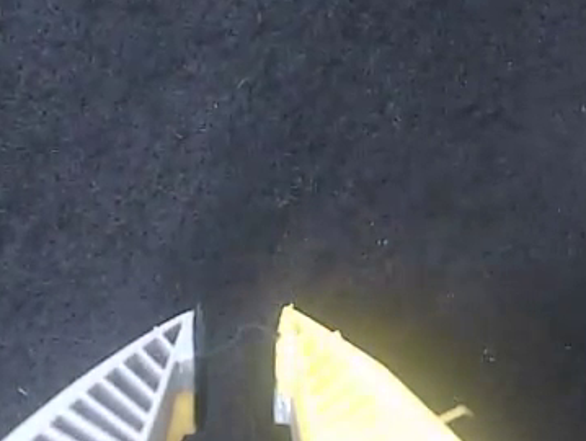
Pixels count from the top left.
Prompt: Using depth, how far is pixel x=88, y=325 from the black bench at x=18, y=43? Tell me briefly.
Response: Close to 2.7 in.

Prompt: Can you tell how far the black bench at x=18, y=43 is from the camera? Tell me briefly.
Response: Around 6.9 in.

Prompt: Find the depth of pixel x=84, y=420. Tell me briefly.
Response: Roughly 4.0 in from the viewpoint.

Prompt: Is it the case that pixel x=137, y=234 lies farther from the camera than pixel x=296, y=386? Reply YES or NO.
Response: YES

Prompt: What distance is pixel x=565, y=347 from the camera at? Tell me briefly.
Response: Depth: 6.7 in.

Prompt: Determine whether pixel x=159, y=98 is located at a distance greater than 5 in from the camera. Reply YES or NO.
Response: YES

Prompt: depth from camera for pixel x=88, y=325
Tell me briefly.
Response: Maybe 6.4 in.

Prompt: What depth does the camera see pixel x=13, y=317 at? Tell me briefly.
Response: Approximately 6.4 in.

